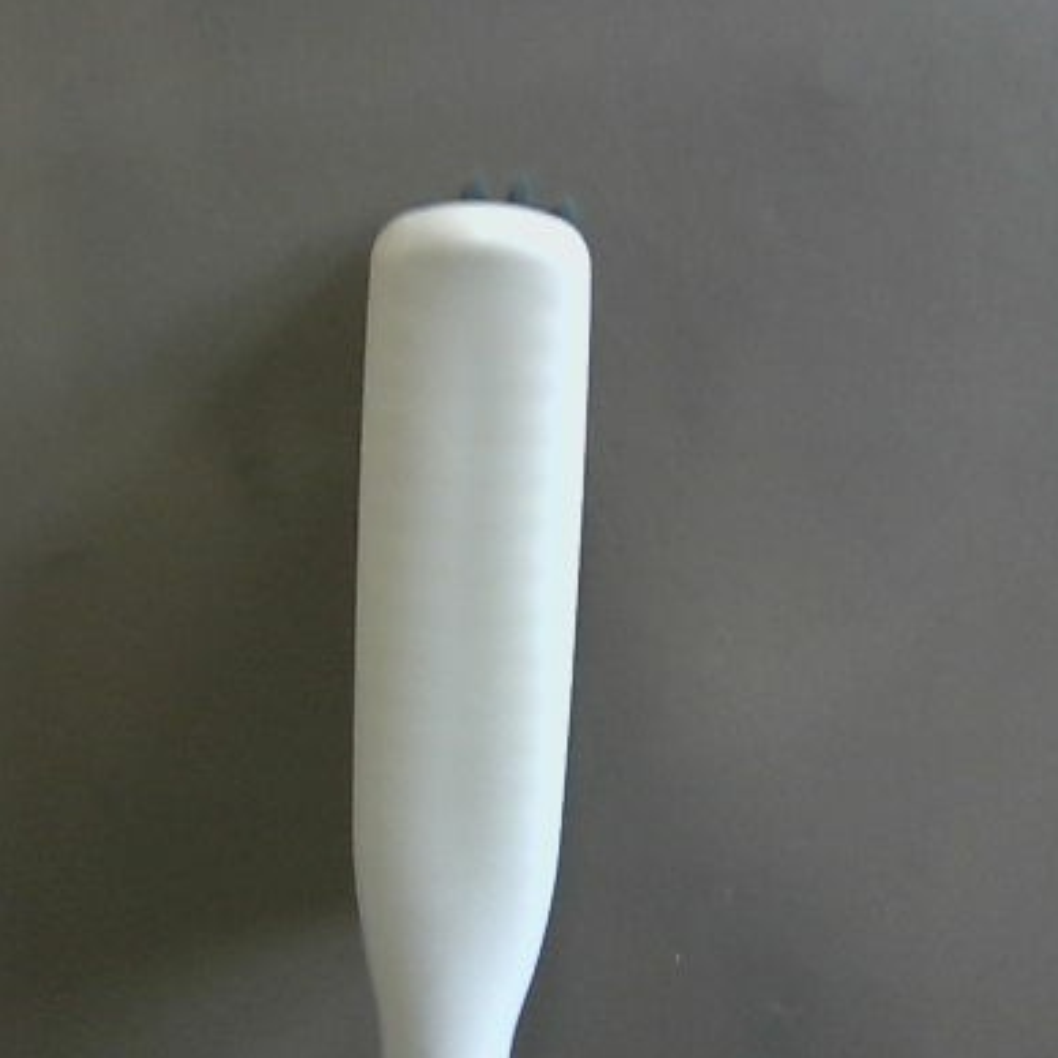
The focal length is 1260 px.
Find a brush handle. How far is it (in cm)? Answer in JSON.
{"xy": [478, 325], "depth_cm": 22.7}
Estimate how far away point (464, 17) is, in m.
0.270
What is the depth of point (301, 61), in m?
0.274
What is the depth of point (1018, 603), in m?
0.279
